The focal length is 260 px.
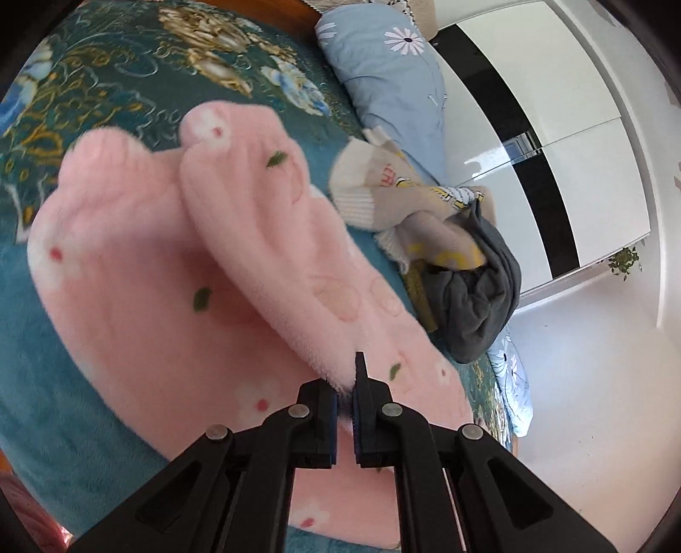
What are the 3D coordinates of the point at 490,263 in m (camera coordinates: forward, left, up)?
(0.367, -0.243, 0.048)

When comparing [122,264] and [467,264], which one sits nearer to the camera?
[122,264]

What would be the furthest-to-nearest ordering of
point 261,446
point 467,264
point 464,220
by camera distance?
point 464,220, point 467,264, point 261,446

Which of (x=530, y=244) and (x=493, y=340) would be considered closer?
(x=493, y=340)

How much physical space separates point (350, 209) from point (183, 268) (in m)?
0.223

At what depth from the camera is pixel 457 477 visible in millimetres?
56

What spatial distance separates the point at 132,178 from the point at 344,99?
72.4cm

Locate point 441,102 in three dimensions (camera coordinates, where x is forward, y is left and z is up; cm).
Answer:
(68.4, -35.8, 66.9)

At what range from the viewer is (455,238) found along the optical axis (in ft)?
1.158

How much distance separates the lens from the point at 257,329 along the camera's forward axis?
155 mm

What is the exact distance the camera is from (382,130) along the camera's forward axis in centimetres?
58.0

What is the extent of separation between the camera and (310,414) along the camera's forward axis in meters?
0.076

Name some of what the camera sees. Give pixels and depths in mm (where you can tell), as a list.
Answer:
- teal floral bedspread (111, 81)
- beige knit sweater (409, 204): 336 mm
- grey garment (481, 289): 353 mm
- fluffy pink garment (141, 264): 106 mm
- light blue flowered pillow (392, 72): 539 mm

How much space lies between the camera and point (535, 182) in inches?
52.76

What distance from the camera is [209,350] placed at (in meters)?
0.128

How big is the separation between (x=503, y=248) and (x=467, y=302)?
0.501 ft

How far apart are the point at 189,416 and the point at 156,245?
0.296ft

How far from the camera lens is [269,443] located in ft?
0.204
